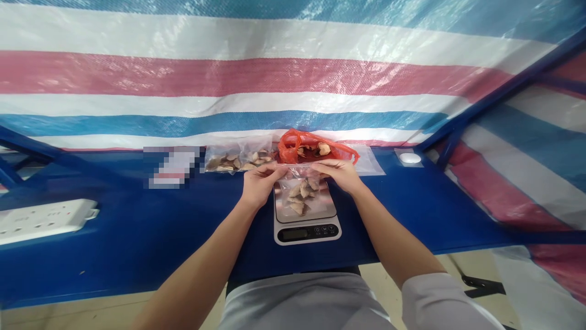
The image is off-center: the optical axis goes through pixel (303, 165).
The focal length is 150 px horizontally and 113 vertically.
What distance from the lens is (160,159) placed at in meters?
0.37

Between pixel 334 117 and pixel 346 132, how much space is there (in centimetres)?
10.3

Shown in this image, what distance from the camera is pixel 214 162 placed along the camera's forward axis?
363mm

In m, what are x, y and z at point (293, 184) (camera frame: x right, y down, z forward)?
(-0.021, 0.053, 0.302)

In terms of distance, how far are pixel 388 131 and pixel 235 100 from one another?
463 mm

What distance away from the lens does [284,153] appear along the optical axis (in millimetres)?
352

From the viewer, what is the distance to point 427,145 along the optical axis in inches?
20.54

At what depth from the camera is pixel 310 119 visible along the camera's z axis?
1.271 feet

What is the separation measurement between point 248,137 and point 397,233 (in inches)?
18.02

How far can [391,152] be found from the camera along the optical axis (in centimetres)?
55.2

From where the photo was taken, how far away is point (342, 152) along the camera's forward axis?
1.484 ft

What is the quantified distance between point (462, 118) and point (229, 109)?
64.5cm

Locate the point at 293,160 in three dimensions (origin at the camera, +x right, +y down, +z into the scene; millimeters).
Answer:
(-26, -14, 353)

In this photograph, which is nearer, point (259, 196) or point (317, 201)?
point (259, 196)

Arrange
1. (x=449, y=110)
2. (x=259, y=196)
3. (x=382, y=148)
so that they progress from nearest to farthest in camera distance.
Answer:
(x=259, y=196), (x=449, y=110), (x=382, y=148)

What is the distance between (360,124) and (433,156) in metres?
0.34

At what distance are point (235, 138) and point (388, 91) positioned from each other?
41.6 cm

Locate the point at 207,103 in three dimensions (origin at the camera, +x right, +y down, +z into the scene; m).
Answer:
(-0.199, -0.168, 0.300)

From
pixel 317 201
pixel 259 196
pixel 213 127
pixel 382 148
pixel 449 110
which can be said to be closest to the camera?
pixel 259 196

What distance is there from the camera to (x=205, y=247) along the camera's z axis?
8.78 inches

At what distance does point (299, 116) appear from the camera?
38.8 centimetres

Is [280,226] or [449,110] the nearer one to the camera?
[280,226]

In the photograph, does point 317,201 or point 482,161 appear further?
point 482,161
